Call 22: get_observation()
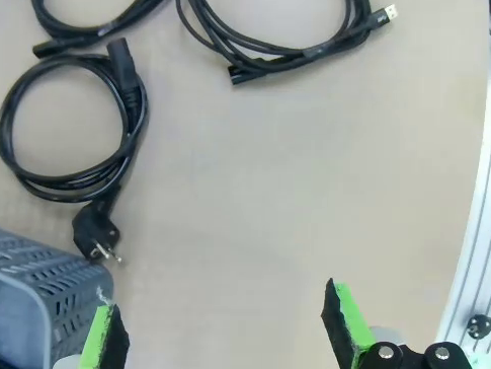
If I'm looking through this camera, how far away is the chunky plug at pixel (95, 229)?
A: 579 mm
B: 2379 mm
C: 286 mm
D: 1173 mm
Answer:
C: 286 mm
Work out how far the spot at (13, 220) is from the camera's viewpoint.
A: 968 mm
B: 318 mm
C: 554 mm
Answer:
B: 318 mm
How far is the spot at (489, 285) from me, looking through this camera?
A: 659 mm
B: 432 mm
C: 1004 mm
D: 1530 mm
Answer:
B: 432 mm
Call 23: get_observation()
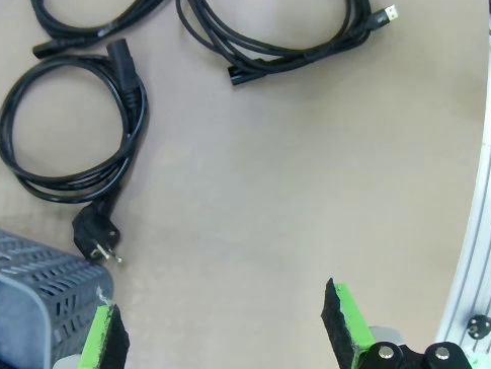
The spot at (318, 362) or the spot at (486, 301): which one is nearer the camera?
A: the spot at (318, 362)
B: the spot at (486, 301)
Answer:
A: the spot at (318, 362)
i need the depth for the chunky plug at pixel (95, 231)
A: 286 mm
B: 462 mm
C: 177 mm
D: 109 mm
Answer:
A: 286 mm
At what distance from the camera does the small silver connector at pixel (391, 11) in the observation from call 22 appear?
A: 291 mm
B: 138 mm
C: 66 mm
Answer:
A: 291 mm
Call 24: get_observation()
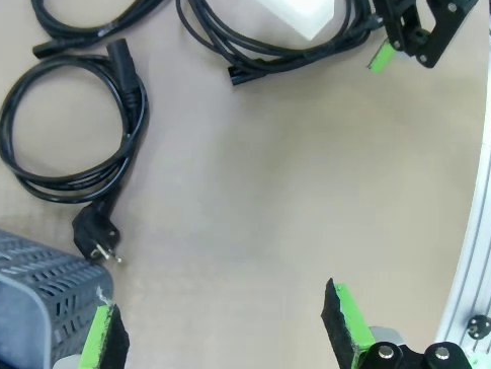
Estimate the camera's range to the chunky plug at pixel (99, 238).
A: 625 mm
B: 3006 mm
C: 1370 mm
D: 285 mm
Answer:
D: 285 mm
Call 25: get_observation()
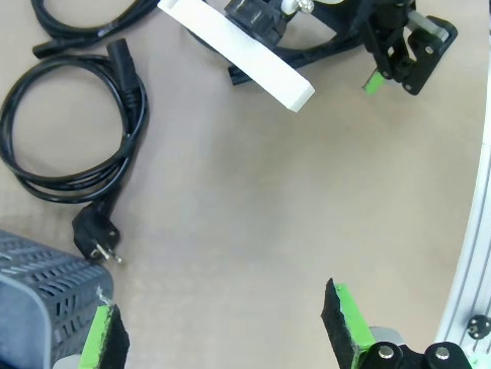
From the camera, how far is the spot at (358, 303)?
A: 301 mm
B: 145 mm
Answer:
A: 301 mm
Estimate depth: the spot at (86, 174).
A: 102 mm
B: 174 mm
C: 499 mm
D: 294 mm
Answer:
D: 294 mm
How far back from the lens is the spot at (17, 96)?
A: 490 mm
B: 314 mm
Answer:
B: 314 mm
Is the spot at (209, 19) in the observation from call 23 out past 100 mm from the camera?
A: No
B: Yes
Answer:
B: Yes
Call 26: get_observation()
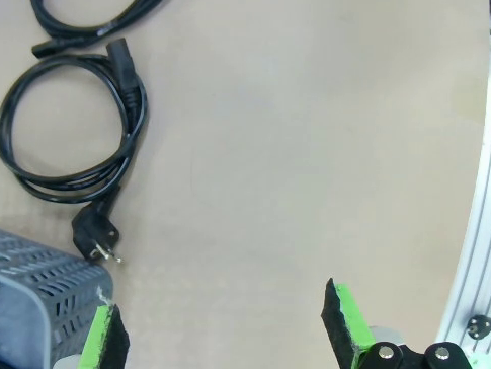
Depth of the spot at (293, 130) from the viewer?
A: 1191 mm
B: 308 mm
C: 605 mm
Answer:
B: 308 mm
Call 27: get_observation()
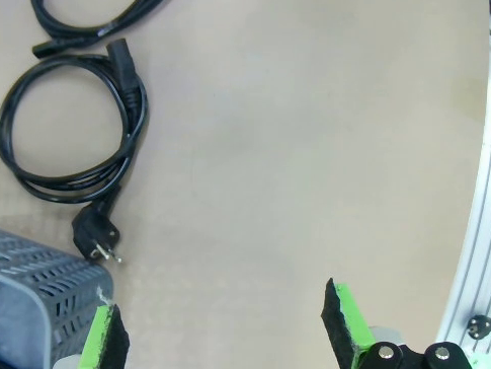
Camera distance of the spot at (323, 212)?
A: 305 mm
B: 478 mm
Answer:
A: 305 mm
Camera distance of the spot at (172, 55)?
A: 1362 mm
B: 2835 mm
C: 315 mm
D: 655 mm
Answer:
C: 315 mm
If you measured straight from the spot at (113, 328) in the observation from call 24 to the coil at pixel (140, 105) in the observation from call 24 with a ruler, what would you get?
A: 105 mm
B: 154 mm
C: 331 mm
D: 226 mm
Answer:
D: 226 mm
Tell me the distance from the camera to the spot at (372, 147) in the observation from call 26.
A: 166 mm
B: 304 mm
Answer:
B: 304 mm
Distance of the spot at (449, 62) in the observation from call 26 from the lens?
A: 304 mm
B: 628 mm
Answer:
A: 304 mm
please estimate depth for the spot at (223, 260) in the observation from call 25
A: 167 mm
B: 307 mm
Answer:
B: 307 mm
